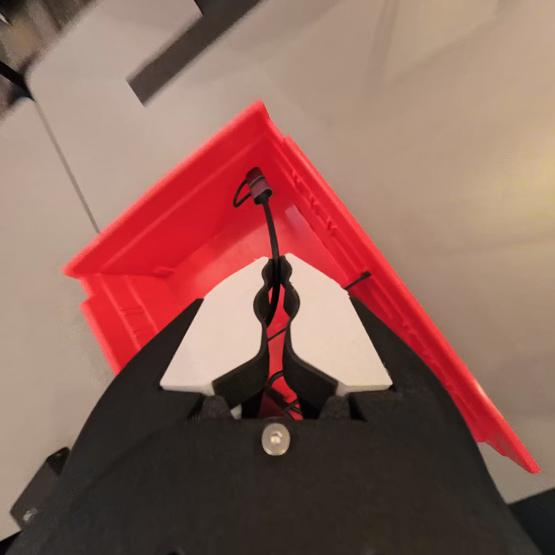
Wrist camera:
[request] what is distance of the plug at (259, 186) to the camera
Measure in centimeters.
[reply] About 16.2 cm.
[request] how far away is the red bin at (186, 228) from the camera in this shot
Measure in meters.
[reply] About 0.237 m.
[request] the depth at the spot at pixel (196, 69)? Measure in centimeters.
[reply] About 29.5 cm.
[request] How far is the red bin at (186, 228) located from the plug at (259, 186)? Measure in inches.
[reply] About 4.4 in.
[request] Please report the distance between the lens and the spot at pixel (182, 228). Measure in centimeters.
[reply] About 23.4 cm.
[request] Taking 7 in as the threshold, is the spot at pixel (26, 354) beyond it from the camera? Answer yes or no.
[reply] Yes.
